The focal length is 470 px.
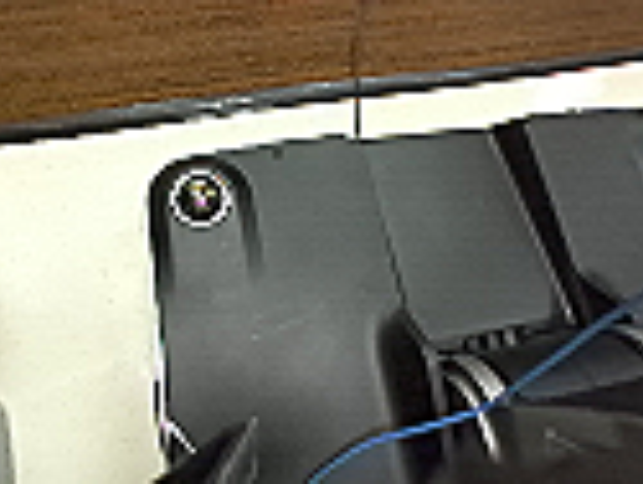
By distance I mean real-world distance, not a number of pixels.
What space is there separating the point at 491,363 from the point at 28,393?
549 millimetres

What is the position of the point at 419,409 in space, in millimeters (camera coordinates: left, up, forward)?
(-88, -152, 423)

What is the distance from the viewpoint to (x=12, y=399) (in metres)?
0.590

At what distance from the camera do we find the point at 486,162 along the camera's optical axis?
0.548 m

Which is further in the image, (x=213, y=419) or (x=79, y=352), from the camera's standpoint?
(x=79, y=352)

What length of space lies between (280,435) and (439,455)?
0.446 ft

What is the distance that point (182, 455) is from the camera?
0.377 metres

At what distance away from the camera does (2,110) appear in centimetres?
70.3

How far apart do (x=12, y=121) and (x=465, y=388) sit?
2.413 ft

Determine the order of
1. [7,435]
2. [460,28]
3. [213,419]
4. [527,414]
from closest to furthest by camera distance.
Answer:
[527,414] < [213,419] < [7,435] < [460,28]

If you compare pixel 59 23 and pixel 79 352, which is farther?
pixel 59 23

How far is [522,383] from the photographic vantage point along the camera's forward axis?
0.337m

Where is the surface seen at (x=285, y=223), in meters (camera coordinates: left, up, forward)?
(0.036, 0.018, 0.460)

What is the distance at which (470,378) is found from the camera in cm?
36.2

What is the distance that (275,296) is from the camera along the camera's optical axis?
1.441 ft

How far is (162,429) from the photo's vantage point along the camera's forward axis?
0.389 m

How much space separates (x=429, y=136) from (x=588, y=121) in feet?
0.622

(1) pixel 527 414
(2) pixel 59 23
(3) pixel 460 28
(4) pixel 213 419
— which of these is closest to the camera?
(1) pixel 527 414

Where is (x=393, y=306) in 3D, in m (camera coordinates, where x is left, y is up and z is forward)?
(-0.069, -0.062, 0.448)

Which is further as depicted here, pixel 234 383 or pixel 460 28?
pixel 460 28

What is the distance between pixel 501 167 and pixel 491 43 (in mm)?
433

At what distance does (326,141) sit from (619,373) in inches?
12.99

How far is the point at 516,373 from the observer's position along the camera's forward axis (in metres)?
0.358
